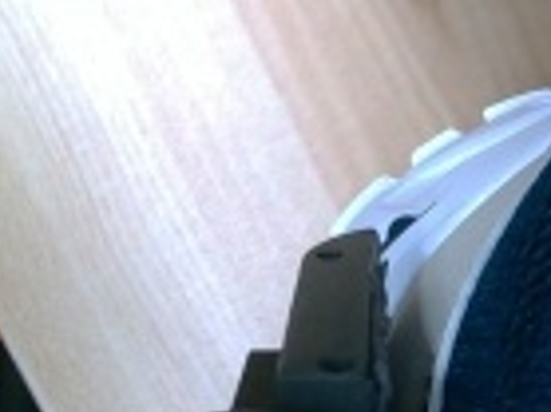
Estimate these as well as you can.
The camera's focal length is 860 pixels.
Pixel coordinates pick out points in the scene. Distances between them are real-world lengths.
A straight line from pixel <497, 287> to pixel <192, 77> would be 13.1 cm long.
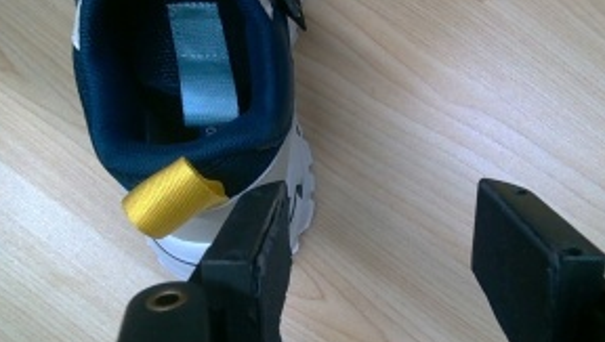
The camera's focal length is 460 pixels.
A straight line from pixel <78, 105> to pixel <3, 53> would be 4.9 cm long.
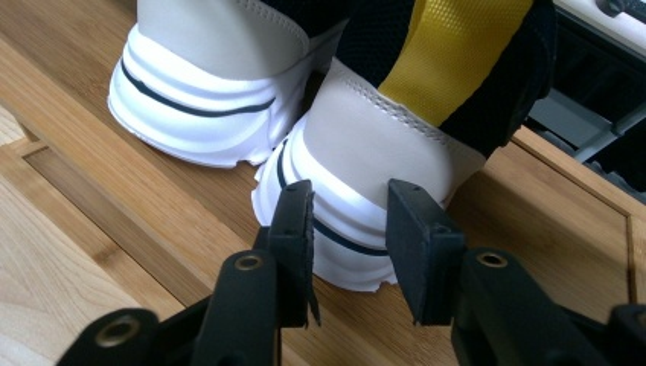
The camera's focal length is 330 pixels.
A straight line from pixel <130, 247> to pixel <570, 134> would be 178.2 cm long.
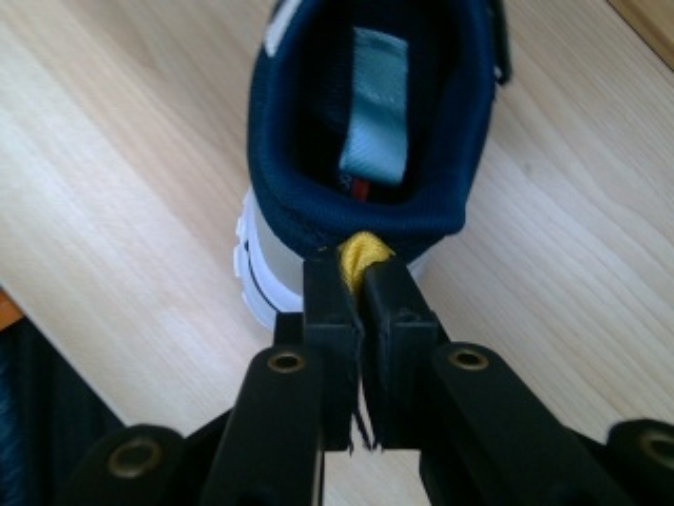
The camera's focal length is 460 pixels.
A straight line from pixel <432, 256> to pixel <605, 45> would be 13.4 cm long.
